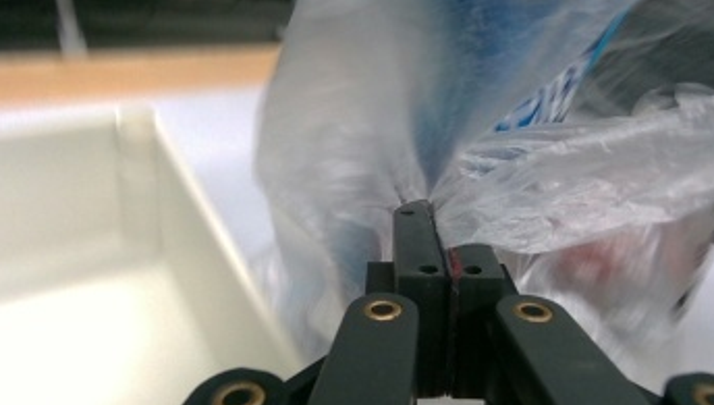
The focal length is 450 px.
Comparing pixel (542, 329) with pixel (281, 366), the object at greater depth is pixel (281, 366).
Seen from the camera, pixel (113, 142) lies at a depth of 226 mm.
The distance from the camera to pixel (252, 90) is 408 mm.
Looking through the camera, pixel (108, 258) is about 254 mm away.
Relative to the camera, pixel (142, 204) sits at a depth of 247 mm.
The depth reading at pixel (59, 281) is 240 mm.
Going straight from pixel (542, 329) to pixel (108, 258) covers 250 mm.
